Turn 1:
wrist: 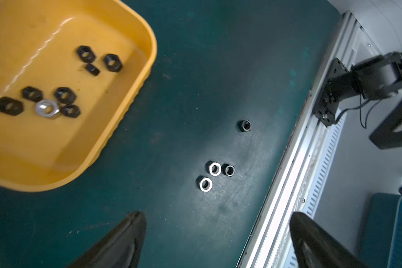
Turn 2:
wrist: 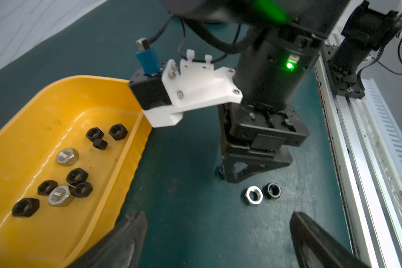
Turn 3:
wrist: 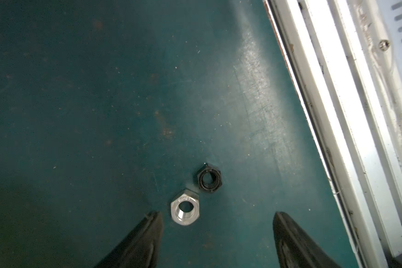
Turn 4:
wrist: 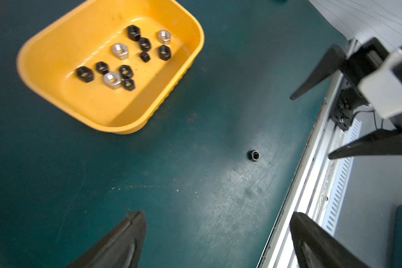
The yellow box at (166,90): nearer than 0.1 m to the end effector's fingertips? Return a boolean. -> false
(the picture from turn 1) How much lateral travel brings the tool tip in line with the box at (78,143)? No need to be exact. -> 0.21 m left
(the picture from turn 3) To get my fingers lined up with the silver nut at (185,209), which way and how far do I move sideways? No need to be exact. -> 0.03 m left
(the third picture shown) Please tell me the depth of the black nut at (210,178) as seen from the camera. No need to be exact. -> 0.14 m
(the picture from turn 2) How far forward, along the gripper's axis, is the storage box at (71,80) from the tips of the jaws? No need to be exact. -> 0.20 m
